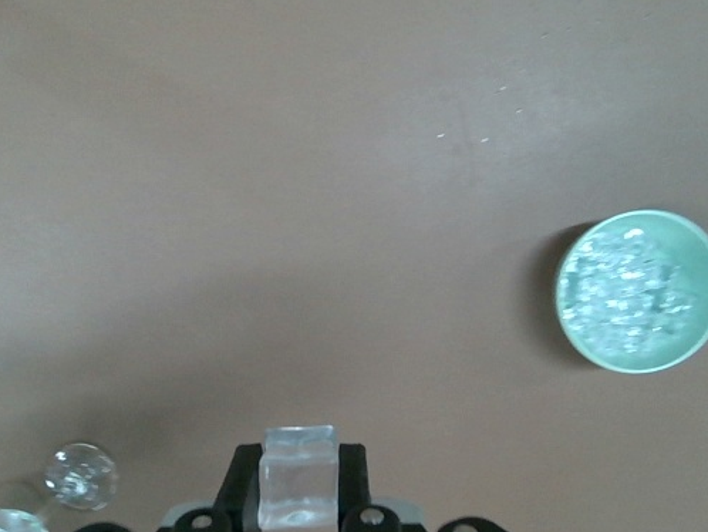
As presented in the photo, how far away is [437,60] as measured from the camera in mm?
486

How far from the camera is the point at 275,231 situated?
0.50 m

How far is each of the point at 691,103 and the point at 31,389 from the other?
0.66m

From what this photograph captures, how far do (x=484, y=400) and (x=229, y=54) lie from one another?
1.282ft

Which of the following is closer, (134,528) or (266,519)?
(266,519)

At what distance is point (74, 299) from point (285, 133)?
9.91 inches

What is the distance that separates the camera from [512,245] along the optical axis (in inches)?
19.78

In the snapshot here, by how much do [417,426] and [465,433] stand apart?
0.05m

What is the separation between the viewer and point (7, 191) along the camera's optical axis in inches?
19.56

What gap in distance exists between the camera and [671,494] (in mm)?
527

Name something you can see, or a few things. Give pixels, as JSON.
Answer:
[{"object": "clear cube", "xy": [299, 477]}]

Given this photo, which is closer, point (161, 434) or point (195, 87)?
point (195, 87)

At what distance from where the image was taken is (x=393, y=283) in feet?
1.66

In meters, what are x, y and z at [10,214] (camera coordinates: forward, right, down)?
(0.499, -0.320, -0.048)

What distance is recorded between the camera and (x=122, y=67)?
19.12 inches

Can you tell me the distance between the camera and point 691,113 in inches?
19.33

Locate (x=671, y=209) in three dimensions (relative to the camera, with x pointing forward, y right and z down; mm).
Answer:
(500, 285, -50)

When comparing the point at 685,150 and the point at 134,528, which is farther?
the point at 134,528
